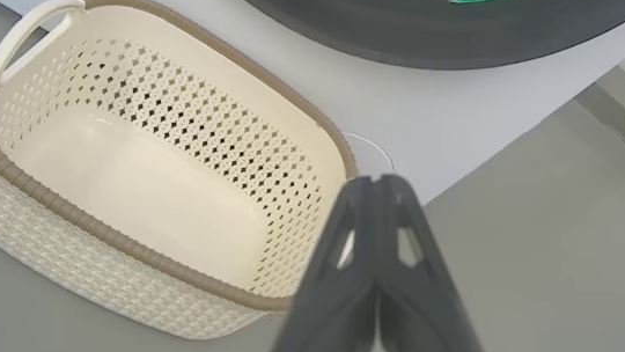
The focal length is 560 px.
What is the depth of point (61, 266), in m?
0.399
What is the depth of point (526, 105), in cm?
52.8
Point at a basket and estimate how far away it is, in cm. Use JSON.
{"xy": [163, 166], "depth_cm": 56.2}
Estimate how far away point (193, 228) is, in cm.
54.6
